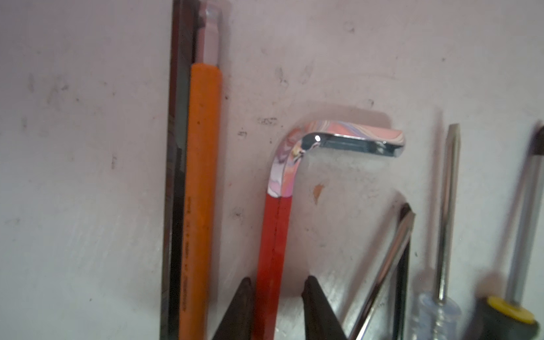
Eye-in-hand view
The distance from the camera to the spot at column 214, row 284 is 9.9 centimetres.
The 3D distance between the orange-sleeved hex key at column 200, row 177 and the red-sleeved hex key at column 275, row 228 comes to 3.4 centimetres.
Along the camera's viewing axis, the orange-sleeved hex key at column 200, row 177 is 8.4 centimetres out.
The red-sleeved hex key at column 275, row 228 sits 8.5 centimetres from the camera.
